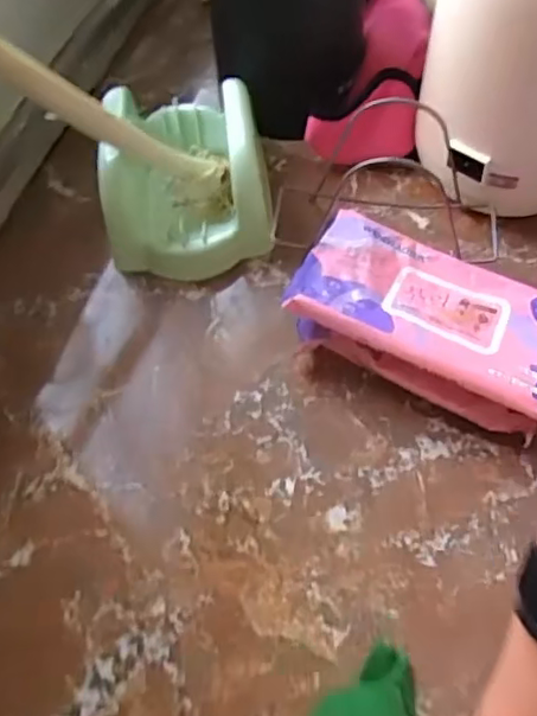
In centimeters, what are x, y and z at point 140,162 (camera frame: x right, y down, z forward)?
(-9.3, -14.9, 53.7)

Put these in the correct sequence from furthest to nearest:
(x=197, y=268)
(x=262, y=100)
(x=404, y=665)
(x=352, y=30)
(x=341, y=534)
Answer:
(x=262, y=100) → (x=352, y=30) → (x=197, y=268) → (x=341, y=534) → (x=404, y=665)

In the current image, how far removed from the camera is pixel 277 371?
0.524m

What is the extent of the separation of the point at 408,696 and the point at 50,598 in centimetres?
21.5

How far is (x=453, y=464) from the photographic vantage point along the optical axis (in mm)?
479

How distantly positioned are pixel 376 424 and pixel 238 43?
38.0 centimetres

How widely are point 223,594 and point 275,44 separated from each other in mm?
472

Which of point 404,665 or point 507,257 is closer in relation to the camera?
point 404,665

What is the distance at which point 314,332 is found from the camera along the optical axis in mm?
493

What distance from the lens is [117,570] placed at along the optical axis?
465 millimetres

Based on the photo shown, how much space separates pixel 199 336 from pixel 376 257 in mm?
144

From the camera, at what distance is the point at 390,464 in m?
0.482

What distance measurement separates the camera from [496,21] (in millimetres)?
405

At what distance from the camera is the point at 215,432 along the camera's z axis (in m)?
0.502

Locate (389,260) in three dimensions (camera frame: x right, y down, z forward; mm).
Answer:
(89, -73, 501)

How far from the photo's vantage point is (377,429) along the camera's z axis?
1.618 ft

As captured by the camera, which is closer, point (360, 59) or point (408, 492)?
point (408, 492)

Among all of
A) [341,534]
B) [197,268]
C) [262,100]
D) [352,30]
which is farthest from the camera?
[262,100]

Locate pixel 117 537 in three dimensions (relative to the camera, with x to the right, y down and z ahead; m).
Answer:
(-0.088, 0.106, 0.474)

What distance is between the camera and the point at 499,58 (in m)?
0.429

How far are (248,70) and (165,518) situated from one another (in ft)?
1.390

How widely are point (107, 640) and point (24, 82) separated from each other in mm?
334

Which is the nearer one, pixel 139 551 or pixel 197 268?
pixel 139 551
